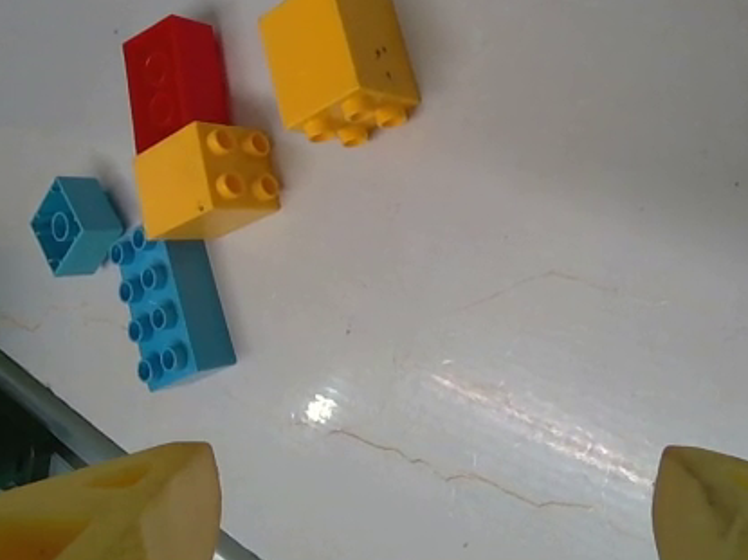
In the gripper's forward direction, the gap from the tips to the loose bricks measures 15 cm.
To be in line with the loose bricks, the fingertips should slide 8 cm left.
